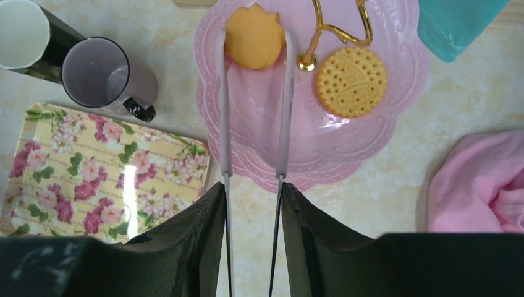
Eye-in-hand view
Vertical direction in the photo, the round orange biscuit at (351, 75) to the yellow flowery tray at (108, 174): down.
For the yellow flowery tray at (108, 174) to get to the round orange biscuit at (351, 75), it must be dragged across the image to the right.
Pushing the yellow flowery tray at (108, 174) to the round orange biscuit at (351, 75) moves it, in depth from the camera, closer
